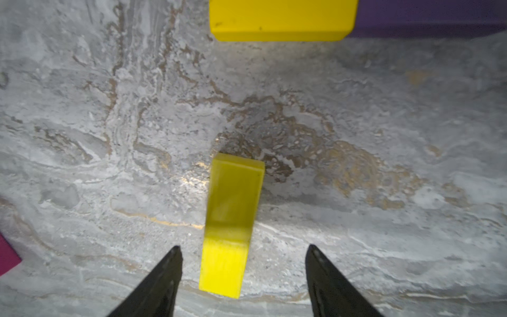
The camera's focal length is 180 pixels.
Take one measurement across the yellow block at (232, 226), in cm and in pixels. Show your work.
Actual size: about 2.8 cm
Endpoints: (206, 221), (252, 230)
Apparent size = sqrt((252 - 206)^2 + (230 - 221)^2) = 47 px
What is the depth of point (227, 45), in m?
0.094
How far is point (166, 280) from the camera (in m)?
0.076
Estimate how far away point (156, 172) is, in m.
0.117
